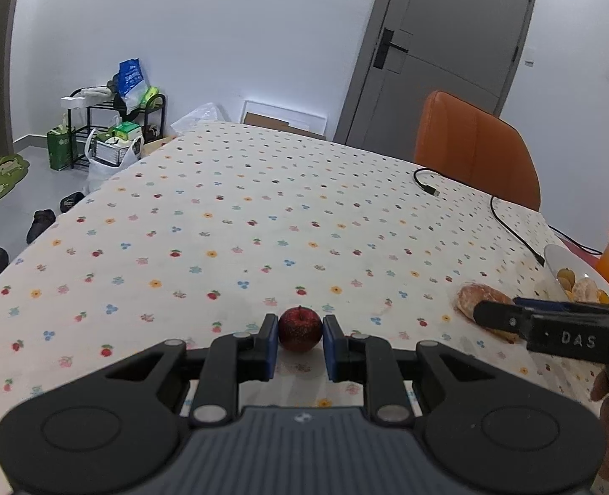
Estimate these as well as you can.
- lens-to-table seen at (229,236) distance: 0.23 metres
- the orange chair seen at (473,148) to the table seen at (229,236) dist: 0.68 metres
- true distance the black shelf rack seen at (72,135) to the point at (128,23): 0.78 metres
